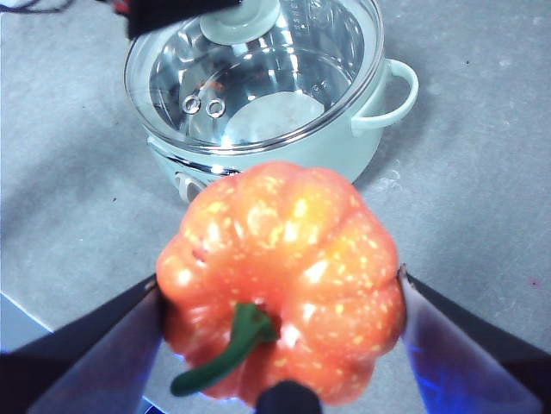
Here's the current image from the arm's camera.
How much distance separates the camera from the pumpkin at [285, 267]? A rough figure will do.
10 centimetres

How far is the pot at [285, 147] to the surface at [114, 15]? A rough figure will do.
54 centimetres

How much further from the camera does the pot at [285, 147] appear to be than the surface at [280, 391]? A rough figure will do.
24 centimetres

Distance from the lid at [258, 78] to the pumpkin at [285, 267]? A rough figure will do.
43 centimetres

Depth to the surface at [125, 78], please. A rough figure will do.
38 centimetres

